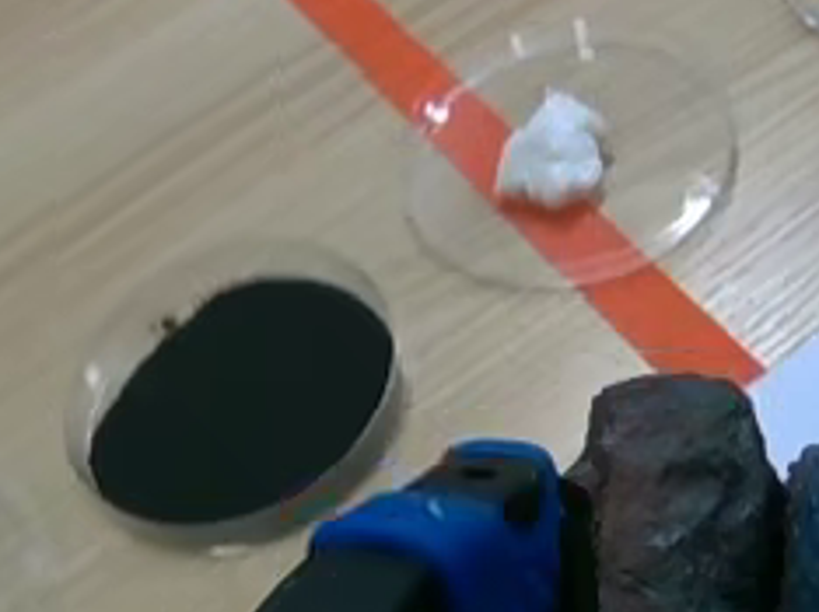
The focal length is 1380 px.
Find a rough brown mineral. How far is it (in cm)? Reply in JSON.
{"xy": [670, 578], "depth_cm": 12.3}
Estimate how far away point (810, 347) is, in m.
0.331
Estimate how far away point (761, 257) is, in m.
0.350
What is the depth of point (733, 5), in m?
0.398
